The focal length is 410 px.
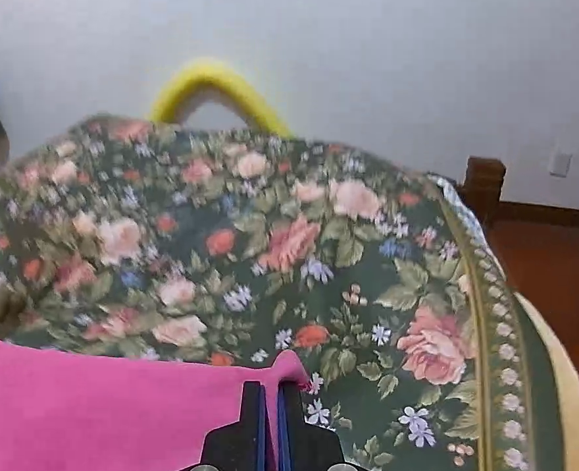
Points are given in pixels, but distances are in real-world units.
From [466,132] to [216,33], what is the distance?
2.868 feet

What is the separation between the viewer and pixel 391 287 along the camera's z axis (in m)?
0.32

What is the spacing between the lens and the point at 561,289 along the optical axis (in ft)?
3.72

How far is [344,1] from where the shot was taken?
1080mm

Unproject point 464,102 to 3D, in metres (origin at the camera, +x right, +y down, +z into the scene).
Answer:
(0.579, -0.458, 1.223)

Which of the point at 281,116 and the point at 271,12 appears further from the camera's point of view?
the point at 281,116

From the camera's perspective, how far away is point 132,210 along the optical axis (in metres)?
0.47

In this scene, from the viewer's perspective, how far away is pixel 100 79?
1.26 m

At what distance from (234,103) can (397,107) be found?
525 mm

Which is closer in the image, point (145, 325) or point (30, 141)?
point (145, 325)

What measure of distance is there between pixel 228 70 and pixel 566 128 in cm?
120.3

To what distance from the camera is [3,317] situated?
363 millimetres

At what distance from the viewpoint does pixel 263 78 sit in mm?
1244

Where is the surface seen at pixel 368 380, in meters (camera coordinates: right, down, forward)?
(0.054, 0.095, 0.256)

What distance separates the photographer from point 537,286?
1.16 metres

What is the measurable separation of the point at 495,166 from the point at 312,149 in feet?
1.29

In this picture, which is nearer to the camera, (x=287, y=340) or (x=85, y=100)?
(x=287, y=340)

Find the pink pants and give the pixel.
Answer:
[26, 439]
